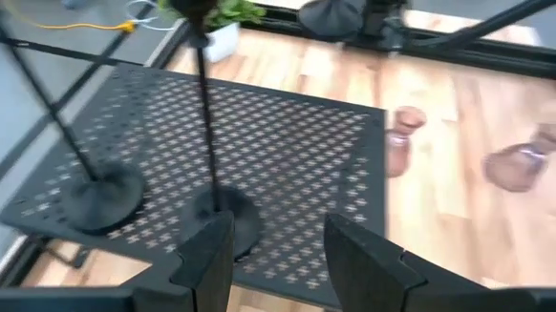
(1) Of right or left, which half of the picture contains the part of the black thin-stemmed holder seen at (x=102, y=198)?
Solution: left
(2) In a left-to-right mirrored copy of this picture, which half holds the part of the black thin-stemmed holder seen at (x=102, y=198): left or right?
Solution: right
